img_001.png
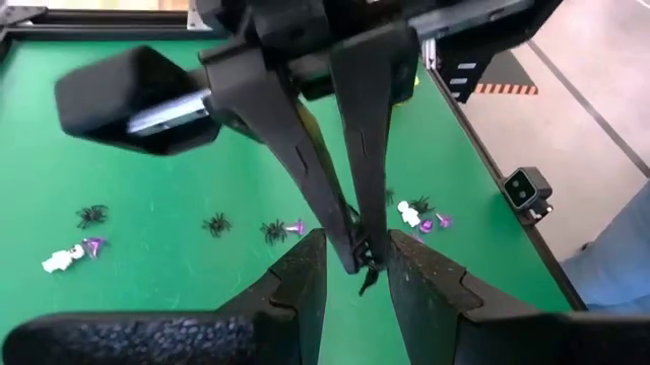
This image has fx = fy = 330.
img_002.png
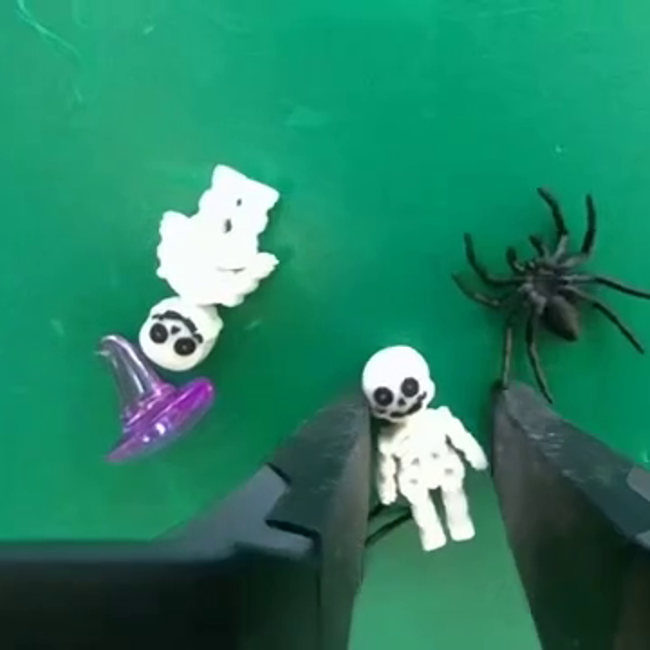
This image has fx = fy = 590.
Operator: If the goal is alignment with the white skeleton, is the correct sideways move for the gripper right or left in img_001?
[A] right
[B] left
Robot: B
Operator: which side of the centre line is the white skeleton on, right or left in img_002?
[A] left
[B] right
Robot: B
